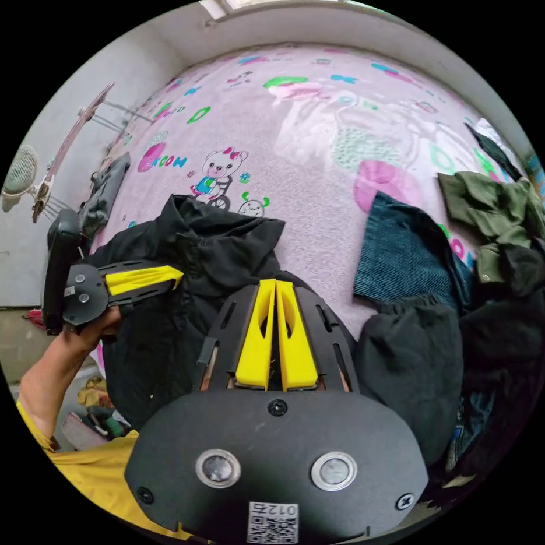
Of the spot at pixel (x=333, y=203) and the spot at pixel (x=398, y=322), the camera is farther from the spot at pixel (x=333, y=203).
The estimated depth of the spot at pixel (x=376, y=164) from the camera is 24.9 cm.
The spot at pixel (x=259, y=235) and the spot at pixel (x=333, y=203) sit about 14.5 cm from each other.
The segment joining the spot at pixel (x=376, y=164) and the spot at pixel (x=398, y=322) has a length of 29.6 cm.
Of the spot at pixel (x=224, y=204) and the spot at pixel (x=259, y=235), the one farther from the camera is the spot at pixel (x=224, y=204).
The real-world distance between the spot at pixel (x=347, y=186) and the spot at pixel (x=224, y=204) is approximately 23.8 cm.
